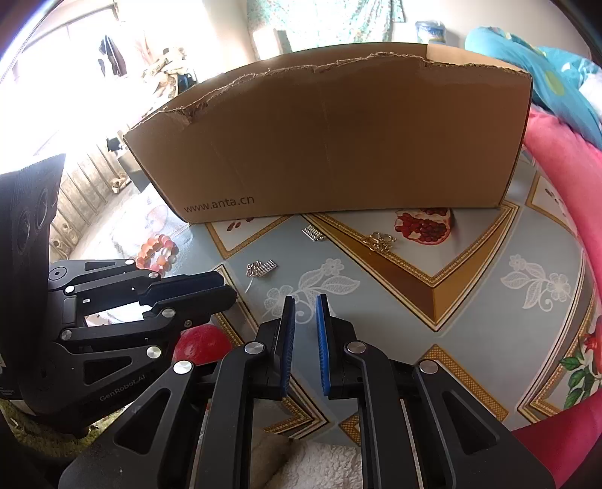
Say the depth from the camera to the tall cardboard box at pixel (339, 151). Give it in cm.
13.0
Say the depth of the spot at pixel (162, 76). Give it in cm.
125.8
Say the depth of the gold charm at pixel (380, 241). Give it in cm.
15.0
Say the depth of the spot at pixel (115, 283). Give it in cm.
10.3
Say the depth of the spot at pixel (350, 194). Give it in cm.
15.8
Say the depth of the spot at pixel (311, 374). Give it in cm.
10.9
